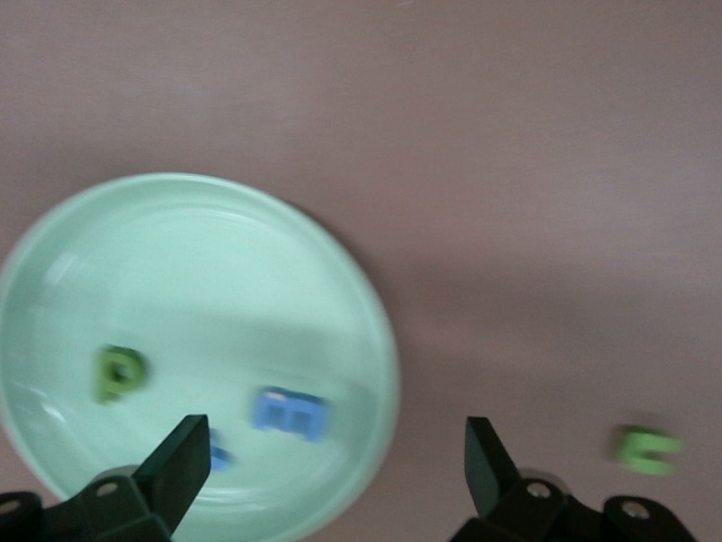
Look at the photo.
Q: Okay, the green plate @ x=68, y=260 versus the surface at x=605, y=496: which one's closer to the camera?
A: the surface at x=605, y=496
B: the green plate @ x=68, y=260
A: B: the green plate @ x=68, y=260
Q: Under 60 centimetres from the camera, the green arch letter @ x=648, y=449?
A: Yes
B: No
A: A: Yes
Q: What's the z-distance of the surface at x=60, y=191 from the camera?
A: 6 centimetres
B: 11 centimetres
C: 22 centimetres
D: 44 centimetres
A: C: 22 centimetres
